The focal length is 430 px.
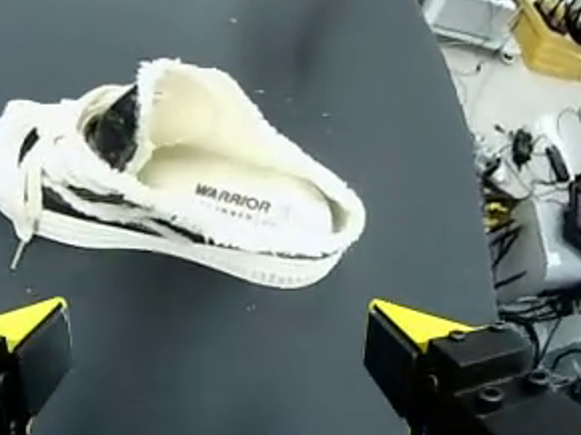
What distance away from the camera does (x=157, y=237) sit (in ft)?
0.810

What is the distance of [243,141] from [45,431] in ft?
0.732

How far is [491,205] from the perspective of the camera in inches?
51.66

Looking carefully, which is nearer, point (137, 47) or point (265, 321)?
point (265, 321)

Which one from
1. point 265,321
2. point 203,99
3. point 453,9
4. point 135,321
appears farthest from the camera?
point 453,9

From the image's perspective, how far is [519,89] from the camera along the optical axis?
1.771 metres

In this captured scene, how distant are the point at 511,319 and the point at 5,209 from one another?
119.6cm

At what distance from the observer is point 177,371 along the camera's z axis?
0.244 meters

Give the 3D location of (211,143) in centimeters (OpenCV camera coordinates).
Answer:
(-5.0, -4.7, 26.2)

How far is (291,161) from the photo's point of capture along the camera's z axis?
26.8 cm

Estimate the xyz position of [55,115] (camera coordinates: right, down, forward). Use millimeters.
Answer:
(-135, -57, 212)

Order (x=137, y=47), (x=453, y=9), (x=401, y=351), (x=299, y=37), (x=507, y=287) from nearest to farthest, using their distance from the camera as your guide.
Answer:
(x=401, y=351) < (x=137, y=47) < (x=299, y=37) < (x=507, y=287) < (x=453, y=9)

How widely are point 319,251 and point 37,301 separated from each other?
0.595 feet

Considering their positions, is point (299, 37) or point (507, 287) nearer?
point (299, 37)

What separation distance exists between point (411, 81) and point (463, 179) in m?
0.118

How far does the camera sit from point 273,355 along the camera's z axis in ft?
0.866

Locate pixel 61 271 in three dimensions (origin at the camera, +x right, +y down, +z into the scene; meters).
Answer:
(-0.149, 0.040, 0.249)

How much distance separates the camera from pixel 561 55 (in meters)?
1.789

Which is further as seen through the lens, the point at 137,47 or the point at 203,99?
the point at 137,47

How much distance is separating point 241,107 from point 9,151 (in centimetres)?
14.9

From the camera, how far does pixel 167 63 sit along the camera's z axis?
0.183 m

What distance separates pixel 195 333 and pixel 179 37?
0.272m

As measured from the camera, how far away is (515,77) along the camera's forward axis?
1.806m
